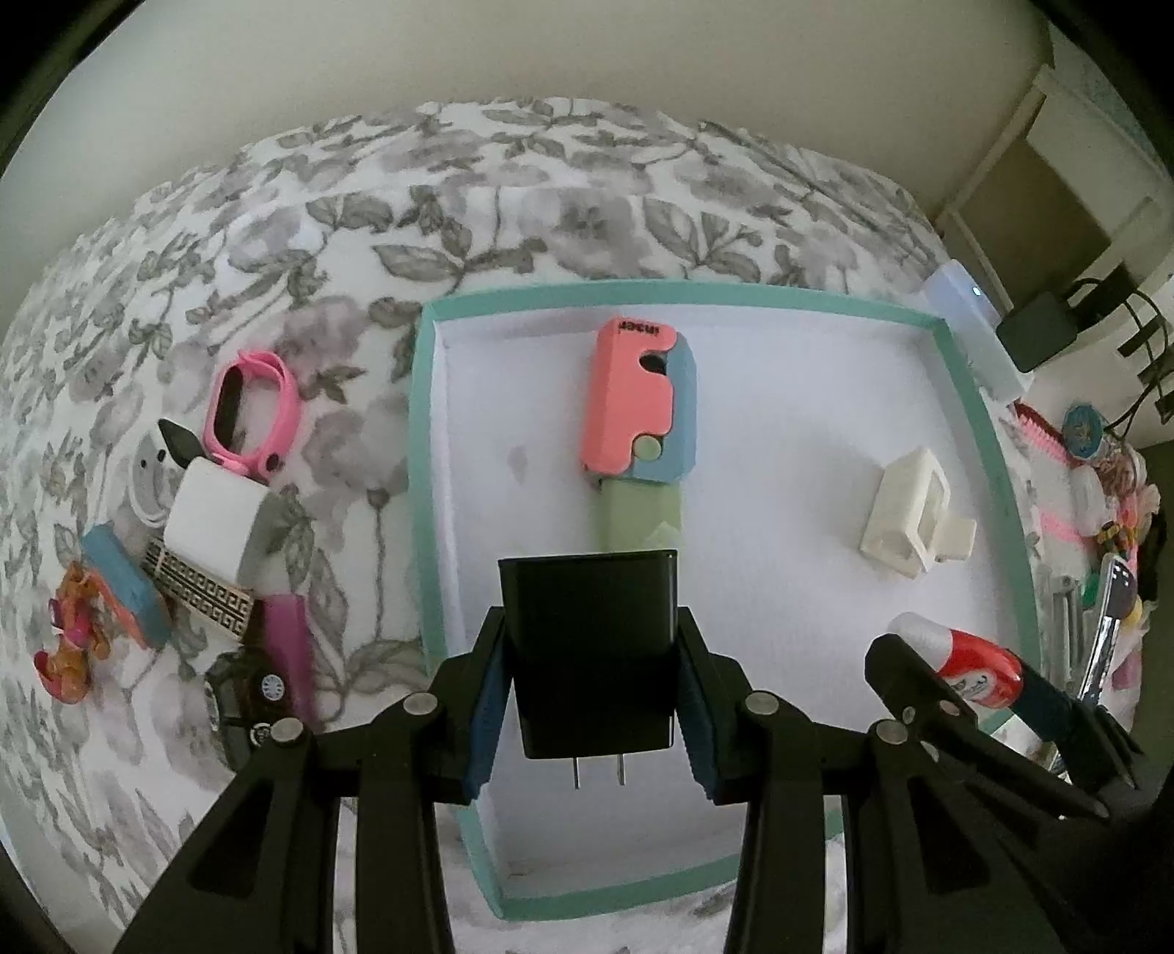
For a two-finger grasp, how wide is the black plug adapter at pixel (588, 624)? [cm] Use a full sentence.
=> The width of the black plug adapter at pixel (588, 624) is 3.8 cm.
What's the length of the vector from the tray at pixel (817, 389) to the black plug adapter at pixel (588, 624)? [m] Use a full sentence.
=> The Euclidean distance from the tray at pixel (817, 389) to the black plug adapter at pixel (588, 624) measures 0.171 m.
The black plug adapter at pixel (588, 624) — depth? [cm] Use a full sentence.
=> The estimated depth of the black plug adapter at pixel (588, 624) from the camera is 9.9 cm.
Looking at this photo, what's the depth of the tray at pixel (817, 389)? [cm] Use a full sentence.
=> From the viewpoint of this photo, the tray at pixel (817, 389) is 19.6 cm away.
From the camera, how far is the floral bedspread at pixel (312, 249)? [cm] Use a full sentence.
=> The floral bedspread at pixel (312, 249) lies at roughly 20.2 cm from the camera.
